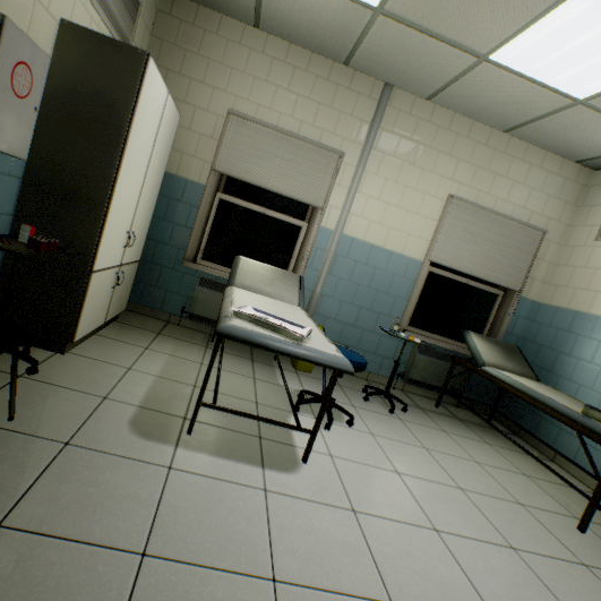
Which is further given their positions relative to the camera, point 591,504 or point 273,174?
point 273,174

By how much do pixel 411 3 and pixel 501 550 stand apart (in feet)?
12.3

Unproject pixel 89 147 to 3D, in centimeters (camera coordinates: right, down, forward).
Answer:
(-139, -101, 227)

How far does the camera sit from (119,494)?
1.51 m

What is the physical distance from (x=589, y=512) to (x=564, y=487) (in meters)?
0.84

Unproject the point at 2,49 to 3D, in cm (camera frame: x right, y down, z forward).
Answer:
(-138, -116, 156)

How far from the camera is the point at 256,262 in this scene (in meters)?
3.88

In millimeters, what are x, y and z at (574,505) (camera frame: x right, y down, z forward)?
(2197, 1651, 3123)

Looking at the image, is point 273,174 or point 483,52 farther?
point 273,174

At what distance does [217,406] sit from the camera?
6.93 ft

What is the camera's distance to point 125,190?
2.54 meters

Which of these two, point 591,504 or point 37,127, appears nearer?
point 37,127

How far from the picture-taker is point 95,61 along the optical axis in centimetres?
219

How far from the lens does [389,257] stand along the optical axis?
4407 mm

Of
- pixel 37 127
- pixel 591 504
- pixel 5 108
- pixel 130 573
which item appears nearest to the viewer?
pixel 130 573

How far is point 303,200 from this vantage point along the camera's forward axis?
160 inches

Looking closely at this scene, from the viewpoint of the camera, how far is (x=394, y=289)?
4486mm

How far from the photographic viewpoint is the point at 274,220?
166 inches

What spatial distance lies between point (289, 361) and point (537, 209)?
354cm

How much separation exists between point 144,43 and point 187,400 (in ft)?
11.5

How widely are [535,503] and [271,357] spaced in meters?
2.62

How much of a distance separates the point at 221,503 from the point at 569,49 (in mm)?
3861

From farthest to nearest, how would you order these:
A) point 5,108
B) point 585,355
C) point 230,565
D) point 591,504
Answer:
point 585,355 > point 591,504 > point 5,108 > point 230,565
